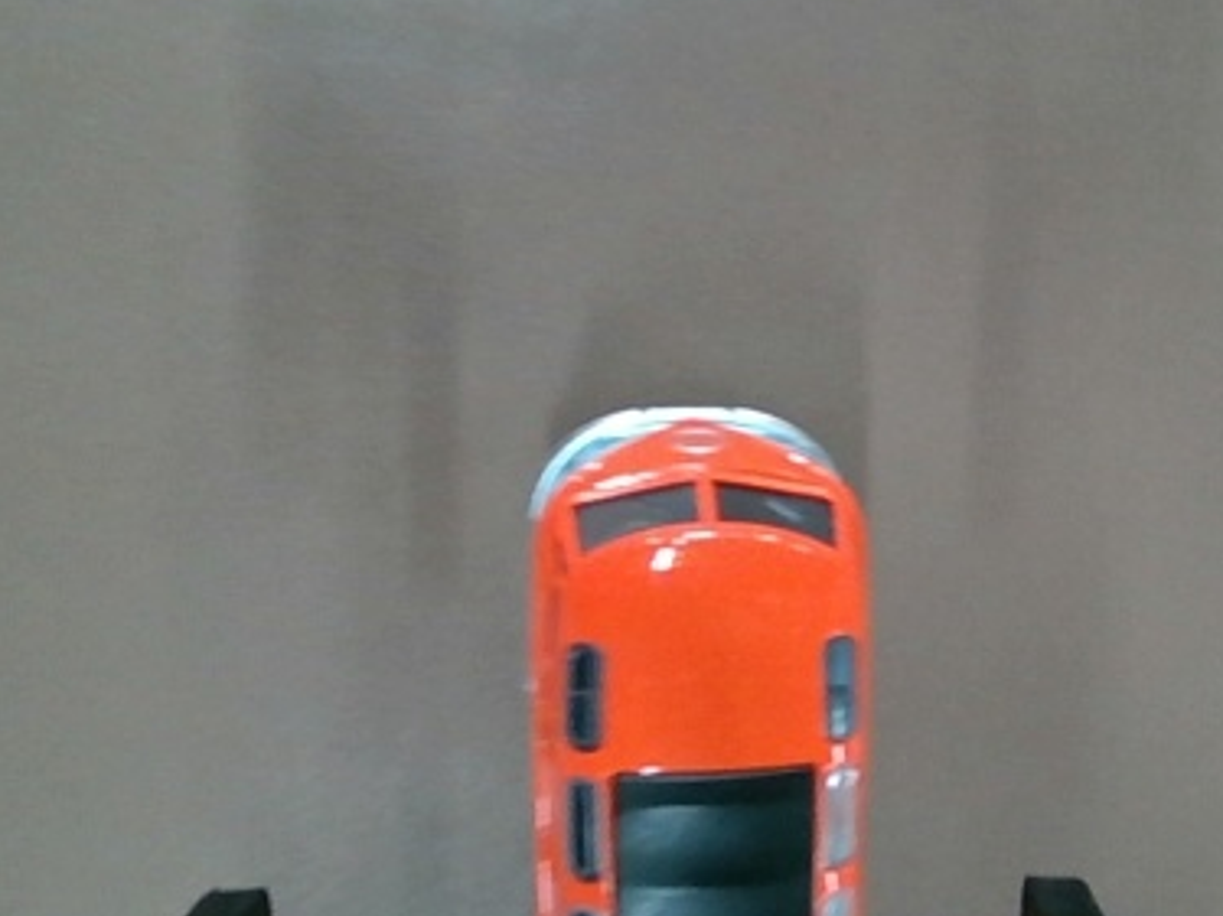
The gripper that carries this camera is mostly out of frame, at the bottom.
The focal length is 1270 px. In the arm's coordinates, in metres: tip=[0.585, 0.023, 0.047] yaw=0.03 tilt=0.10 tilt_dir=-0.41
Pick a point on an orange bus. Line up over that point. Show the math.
Orange bus: pixel (702, 777)
Spot straight below the gripper: (654, 897)
Offset right in the image ≈ 0.007 m
Offset up in the image ≈ 0.016 m
Image right, in the arm's axes = (cos(yaw), sin(yaw)) = (cos(0.03), sin(0.03)) = (1.000, 0.030)
Image up, in the arm's axes = (-sin(yaw), cos(yaw)) = (-0.030, 1.000)
Move = offset right × image right + offset up × image up = 0.007 × (1.000, 0.030) + 0.016 × (-0.030, 1.000) = (0.007, 0.016) m
New position = tip + move = (0.585, 0.023) + (0.007, 0.016) = (0.592, 0.039) m
Distance to move = √(0.007² + 0.016²) = 0.017 m
Already lined up (within 0.02 m)? 0.017 < 0.02, so yes
